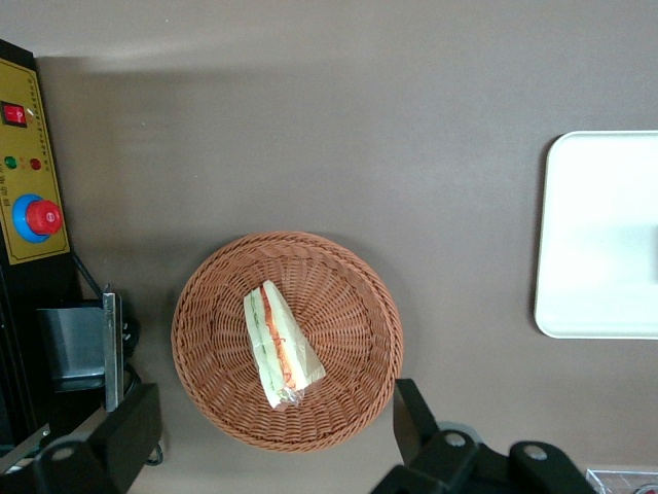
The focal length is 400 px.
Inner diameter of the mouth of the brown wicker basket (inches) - 11 inches
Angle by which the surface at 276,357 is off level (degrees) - 42 degrees
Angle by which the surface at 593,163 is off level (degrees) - 1 degree
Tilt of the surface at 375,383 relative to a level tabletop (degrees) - 61 degrees
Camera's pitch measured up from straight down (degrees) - 10 degrees
